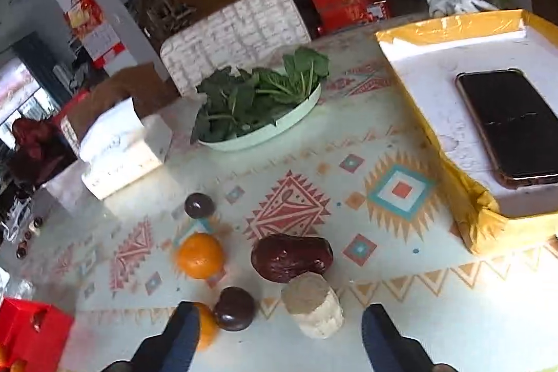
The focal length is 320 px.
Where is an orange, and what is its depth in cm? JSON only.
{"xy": [200, 256], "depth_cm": 22.2}
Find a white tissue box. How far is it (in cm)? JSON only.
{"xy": [117, 166], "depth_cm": 41.2}
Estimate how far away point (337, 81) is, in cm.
36.8
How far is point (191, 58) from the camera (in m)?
0.778
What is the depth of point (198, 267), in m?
0.223
